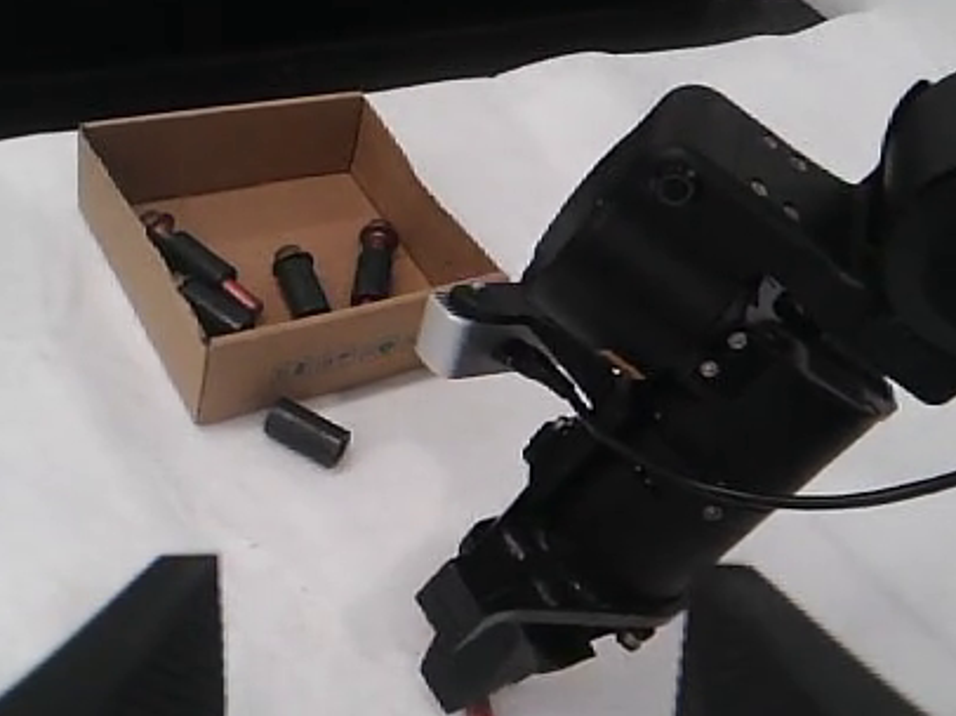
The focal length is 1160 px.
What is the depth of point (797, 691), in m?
0.09
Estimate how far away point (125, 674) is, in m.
0.09
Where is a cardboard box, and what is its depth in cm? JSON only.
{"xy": [250, 177], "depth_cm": 59.9}
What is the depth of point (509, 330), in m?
0.34
